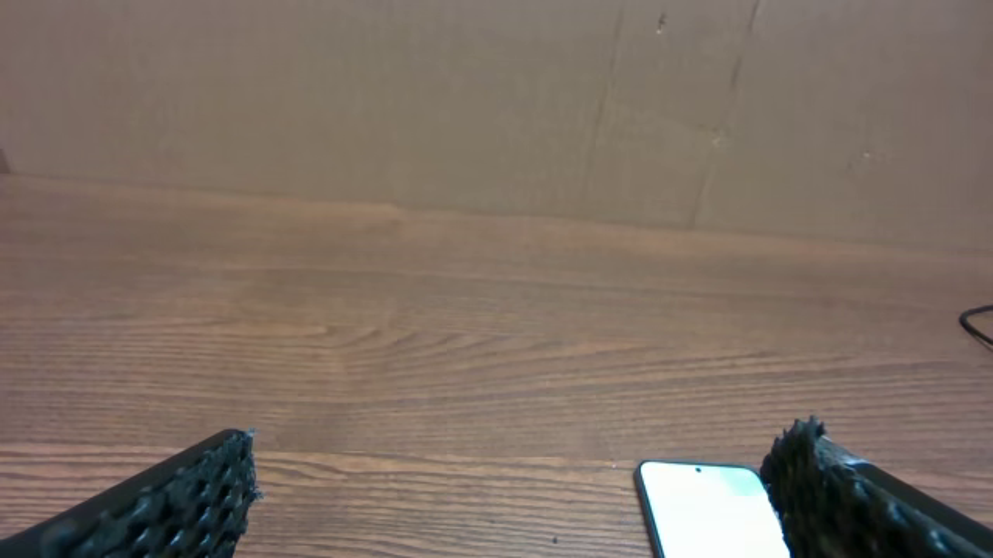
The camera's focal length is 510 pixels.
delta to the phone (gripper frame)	11.8 centimetres to the right / 16.7 centimetres down / 11.8 centimetres forward
